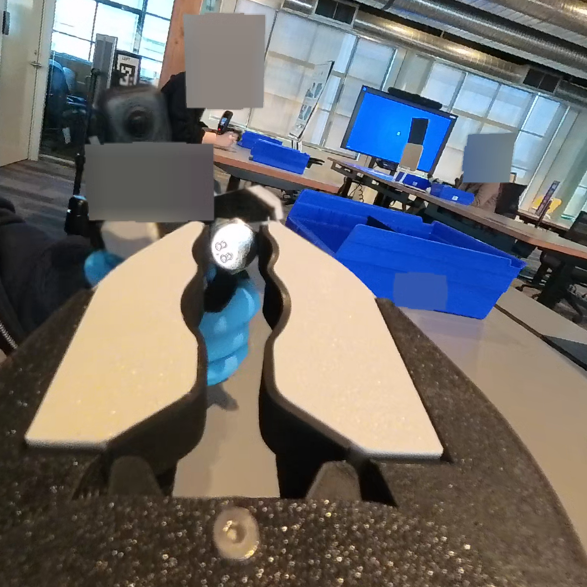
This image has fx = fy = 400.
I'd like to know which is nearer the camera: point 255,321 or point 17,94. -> point 255,321
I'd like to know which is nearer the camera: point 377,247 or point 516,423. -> point 516,423
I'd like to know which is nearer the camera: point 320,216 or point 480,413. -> point 480,413
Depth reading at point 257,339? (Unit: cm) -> 38.6
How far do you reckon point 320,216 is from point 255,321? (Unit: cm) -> 35.4
